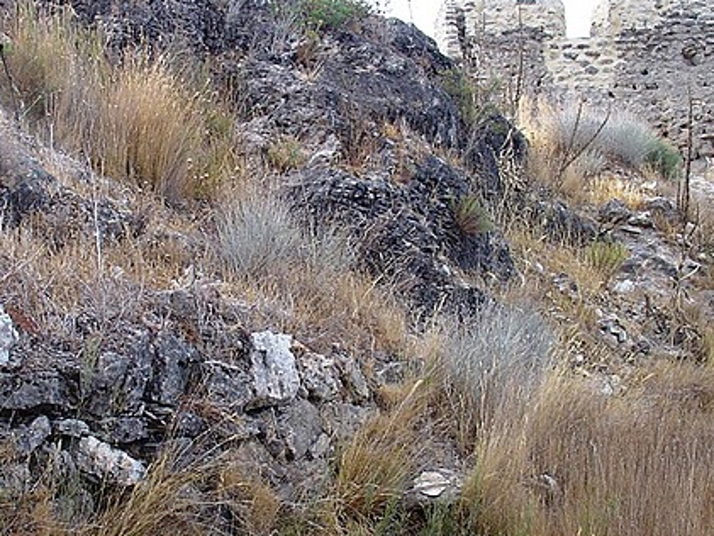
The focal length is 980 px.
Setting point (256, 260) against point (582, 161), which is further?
point (582, 161)

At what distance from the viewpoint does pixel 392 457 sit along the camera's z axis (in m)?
4.46

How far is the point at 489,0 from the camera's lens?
15.2m

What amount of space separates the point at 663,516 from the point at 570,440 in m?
0.64

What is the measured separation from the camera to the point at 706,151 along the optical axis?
48.6 feet

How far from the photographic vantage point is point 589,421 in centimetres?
510

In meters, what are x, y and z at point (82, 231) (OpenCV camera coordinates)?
(-1.36, -0.18, 4.78)

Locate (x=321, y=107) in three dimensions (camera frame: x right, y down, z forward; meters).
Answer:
(-0.26, -1.15, 7.11)

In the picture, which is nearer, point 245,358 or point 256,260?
point 245,358

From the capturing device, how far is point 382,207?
642cm

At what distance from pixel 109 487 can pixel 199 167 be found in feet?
9.62

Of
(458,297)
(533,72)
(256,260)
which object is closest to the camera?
(256,260)

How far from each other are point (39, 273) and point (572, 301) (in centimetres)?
437

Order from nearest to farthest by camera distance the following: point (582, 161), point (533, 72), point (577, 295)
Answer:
point (577, 295) → point (582, 161) → point (533, 72)

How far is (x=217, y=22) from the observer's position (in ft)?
24.9

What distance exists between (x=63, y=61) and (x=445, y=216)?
108 inches

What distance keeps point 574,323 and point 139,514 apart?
413 centimetres

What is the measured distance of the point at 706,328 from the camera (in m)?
7.67

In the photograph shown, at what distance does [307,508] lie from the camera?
4.03 meters

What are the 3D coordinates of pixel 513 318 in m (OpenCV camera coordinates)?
(0.93, 0.30, 5.98)

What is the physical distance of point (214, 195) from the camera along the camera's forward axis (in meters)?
6.00

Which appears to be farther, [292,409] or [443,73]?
[443,73]

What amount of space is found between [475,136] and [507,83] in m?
5.27
